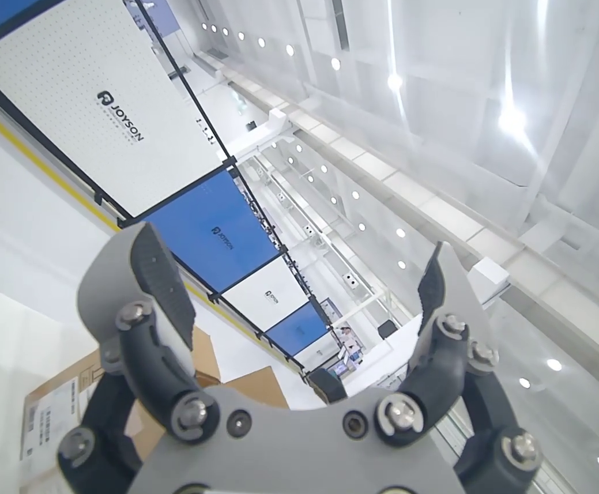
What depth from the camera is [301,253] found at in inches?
323.91

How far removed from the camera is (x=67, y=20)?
146.6 cm

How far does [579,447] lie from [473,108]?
22.673 ft

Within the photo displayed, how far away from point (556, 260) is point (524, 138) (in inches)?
86.13

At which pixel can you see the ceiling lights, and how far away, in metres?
(395, 82), 5.172 metres

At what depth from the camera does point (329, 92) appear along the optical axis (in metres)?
6.954

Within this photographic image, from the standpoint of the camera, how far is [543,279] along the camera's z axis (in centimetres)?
454.5

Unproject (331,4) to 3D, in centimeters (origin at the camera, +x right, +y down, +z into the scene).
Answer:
(63.5, -481.3, 502.5)

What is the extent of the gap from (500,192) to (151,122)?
5.547 m

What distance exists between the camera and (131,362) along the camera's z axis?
0.066 meters

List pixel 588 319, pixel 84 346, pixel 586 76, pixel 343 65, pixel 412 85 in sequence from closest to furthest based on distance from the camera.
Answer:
pixel 84 346 < pixel 586 76 < pixel 588 319 < pixel 412 85 < pixel 343 65

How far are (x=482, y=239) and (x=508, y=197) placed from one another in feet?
2.873

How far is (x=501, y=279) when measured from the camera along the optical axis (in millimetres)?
4751

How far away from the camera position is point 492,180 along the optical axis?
190.81 inches

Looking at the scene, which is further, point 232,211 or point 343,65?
point 343,65

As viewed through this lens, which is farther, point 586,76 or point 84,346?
point 586,76

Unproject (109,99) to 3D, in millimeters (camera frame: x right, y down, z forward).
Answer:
(-1375, -1061, 1850)

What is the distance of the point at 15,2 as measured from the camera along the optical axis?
4.245 ft
